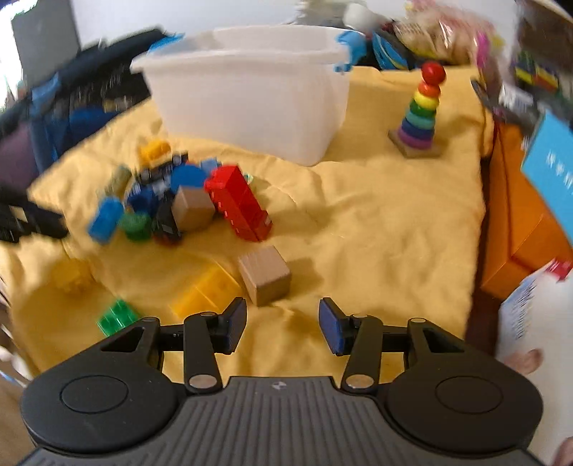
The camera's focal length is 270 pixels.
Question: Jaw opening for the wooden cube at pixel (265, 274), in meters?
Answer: about 0.032 m

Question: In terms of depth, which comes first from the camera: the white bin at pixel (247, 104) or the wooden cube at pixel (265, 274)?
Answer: the wooden cube

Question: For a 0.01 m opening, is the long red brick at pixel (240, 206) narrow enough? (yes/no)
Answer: no

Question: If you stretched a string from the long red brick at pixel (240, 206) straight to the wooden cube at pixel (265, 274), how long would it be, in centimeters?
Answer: about 5.3 cm

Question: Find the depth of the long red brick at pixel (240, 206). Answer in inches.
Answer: about 7.5 in

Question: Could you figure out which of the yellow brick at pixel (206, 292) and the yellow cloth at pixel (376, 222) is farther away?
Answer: the yellow cloth

